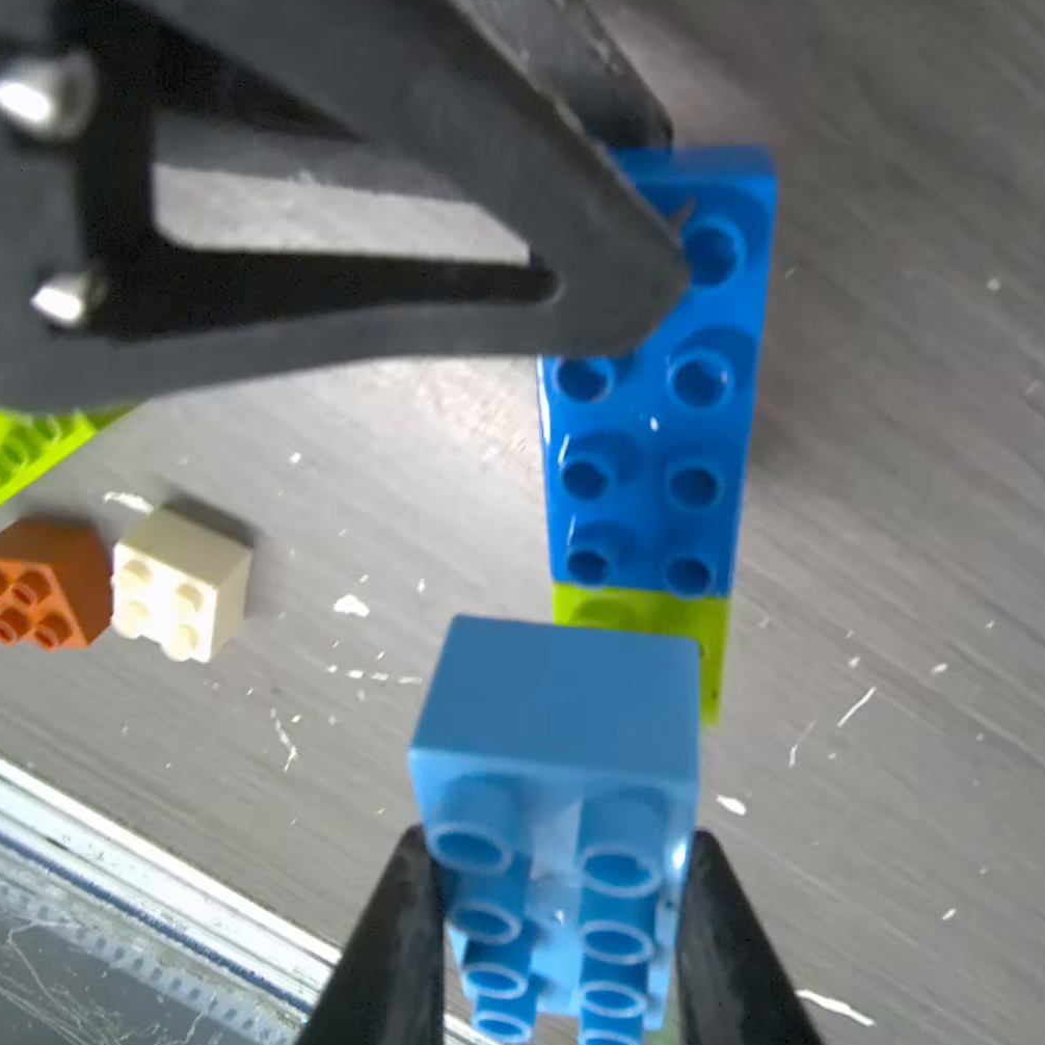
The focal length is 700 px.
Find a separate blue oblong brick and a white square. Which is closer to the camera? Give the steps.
Separate blue oblong brick: pixel (560, 724), depth ≈ 7.8 cm
White square: pixel (179, 568), depth ≈ 20.0 cm
Comparison: 7.8 < 20.0
Answer: separate blue oblong brick
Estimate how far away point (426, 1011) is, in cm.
7.3
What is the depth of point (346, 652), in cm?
22.7
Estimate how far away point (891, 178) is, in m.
0.13
